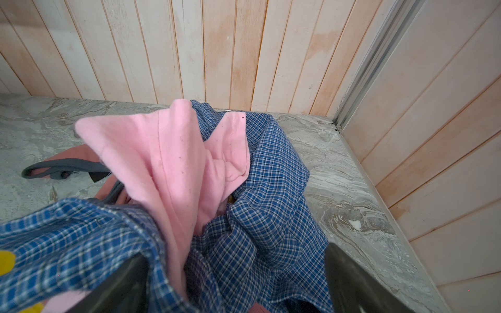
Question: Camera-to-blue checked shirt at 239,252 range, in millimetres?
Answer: 149 mm.

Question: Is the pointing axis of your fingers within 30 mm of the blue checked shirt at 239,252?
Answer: No.

